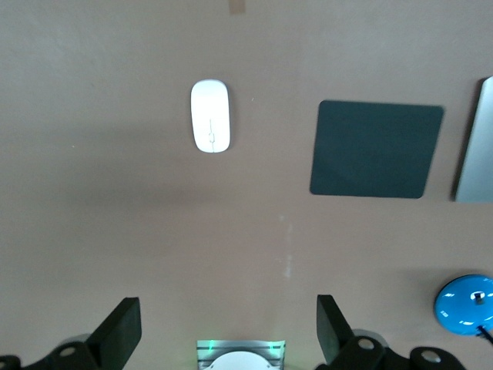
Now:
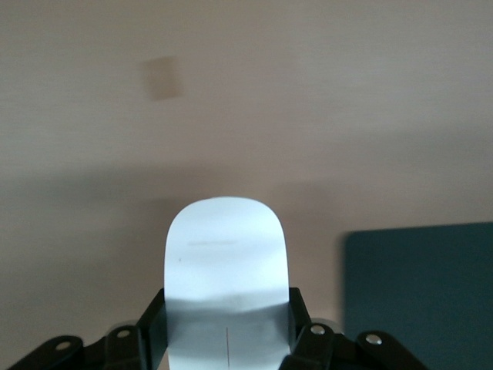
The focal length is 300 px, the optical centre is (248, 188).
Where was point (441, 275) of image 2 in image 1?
[374, 129]
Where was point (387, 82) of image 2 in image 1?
[358, 15]
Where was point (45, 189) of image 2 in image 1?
[174, 57]
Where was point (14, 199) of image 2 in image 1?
[158, 61]
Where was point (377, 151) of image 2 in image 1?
[348, 54]
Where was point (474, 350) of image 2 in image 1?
[386, 174]
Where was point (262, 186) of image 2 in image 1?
[285, 67]
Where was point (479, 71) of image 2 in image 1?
[408, 13]
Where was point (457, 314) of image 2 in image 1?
[379, 153]
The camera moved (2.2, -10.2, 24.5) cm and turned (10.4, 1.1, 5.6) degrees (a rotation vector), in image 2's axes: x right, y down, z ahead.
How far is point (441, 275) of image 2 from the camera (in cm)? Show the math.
Same point in image 1: (374, 129)
Lens distortion: small
With the camera's turn undone = (374, 129) rotated by (-10.4, -1.1, -5.6) degrees = (361, 173)
Parallax in y = 173 - 275 = -102 px
Pixels from centre = 173 - 188 = -15 px
Depth = (focal length * move down - pixels from centre * move ahead) / parallax = (300 * (-10.2) - (-15) * 24.5) / (-102) = (-3060 - (-367.5)) / (-102) = -2692.5 / (-102) = 26.4 cm
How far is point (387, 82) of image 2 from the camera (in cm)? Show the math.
Same point in image 1: (358, 15)
Lens distortion: small
With the camera's turn undone = (358, 15) rotated by (-10.4, -1.1, -5.6) degrees = (329, 74)
Parallax in x = 329 - 387 = -58 px
Pixels from centre = 329 - 248 = 81 px
Depth = (focal length * move right - pixels from centre * move ahead) / parallax = (300 * 2.2 - 81 * 24.5) / (-58) = (660 - 1984.5) / (-58) = -1324.5 / (-58) = 22.8 cm
